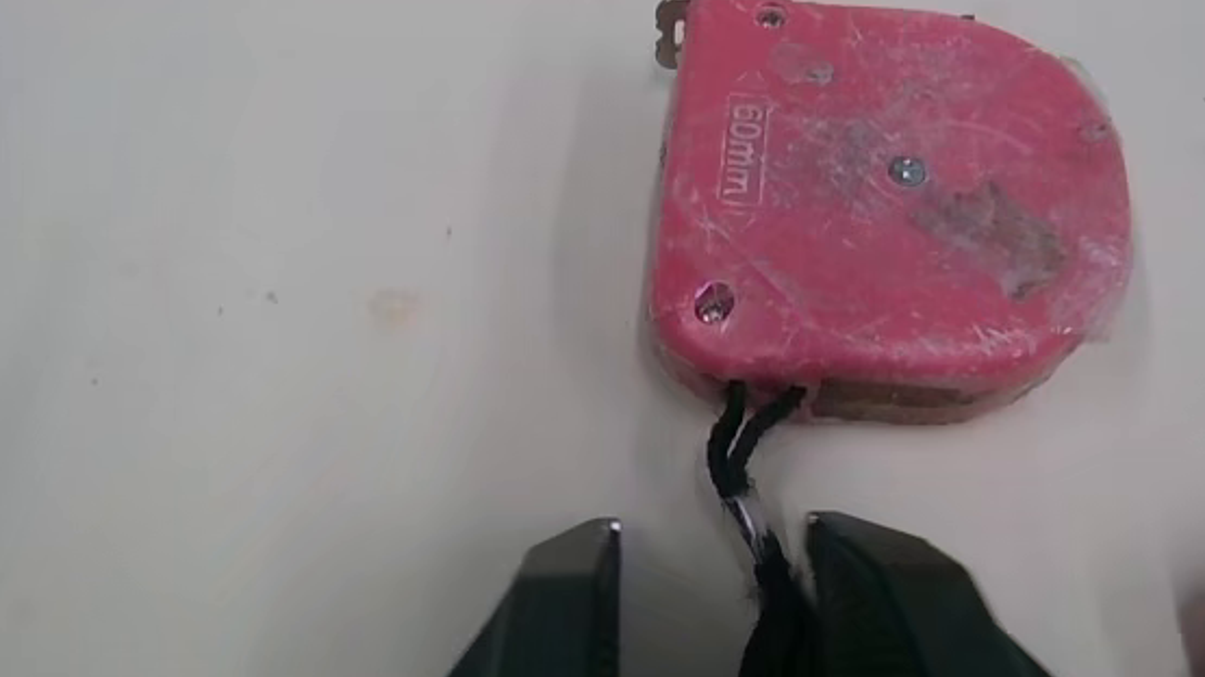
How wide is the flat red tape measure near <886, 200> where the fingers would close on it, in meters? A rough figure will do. Approx. 0.06 meters.
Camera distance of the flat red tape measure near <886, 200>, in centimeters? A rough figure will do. Approx. 11 centimeters.
